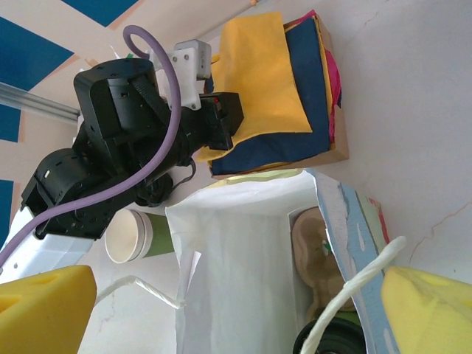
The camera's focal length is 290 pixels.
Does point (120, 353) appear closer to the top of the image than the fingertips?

no

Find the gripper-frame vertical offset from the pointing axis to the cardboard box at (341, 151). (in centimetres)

6.7cm down

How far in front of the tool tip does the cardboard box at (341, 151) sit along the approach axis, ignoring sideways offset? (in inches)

11.1in

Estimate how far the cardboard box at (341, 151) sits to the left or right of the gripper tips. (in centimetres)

13.4cm right

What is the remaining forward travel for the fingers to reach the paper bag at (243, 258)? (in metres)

0.155m

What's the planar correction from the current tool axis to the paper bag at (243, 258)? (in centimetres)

0.6cm right and 13.2cm down

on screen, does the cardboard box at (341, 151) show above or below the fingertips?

above

